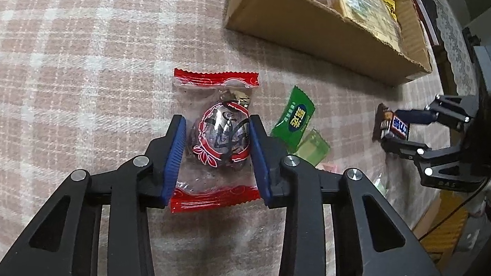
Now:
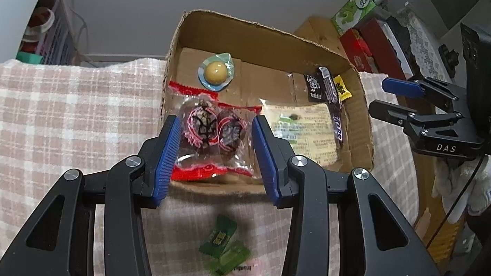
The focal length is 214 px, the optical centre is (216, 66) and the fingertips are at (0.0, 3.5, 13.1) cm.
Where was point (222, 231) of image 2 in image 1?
[301, 107]
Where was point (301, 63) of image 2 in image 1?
out of view
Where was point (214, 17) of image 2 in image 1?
out of view
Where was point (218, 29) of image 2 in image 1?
out of view
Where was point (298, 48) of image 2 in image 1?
out of view
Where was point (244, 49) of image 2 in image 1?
out of view
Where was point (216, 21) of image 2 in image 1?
out of view
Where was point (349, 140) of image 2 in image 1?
[403, 47]
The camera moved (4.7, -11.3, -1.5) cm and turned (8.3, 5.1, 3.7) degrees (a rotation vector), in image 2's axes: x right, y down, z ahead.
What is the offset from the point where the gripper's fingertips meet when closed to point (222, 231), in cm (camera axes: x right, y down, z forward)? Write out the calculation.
In image 1: (301, 107)
Lens distortion: too large to triangulate
Depth ≈ 16.4 cm
Right of the camera ≈ 0.6 cm
Down from the camera ≈ 16.3 cm
Offset = (right, down, depth) − fingertips = (0.6, 16.3, 16.4) − (0.0, 3.5, 13.1) = (0.6, 12.8, 3.3) cm
Is that point where the fingertips would close? no
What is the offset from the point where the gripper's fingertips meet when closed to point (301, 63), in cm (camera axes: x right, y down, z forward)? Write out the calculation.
In image 1: out of view, so can't triangulate
Depth ≈ 27.9 cm
Right of the camera ≈ 11.7 cm
Down from the camera ≈ -0.4 cm
Offset = (right, down, depth) − fingertips = (11.7, -0.4, 27.9) − (0.0, 3.5, 13.1) = (11.7, -3.9, 14.8) cm
Is that point where the fingertips would close? no
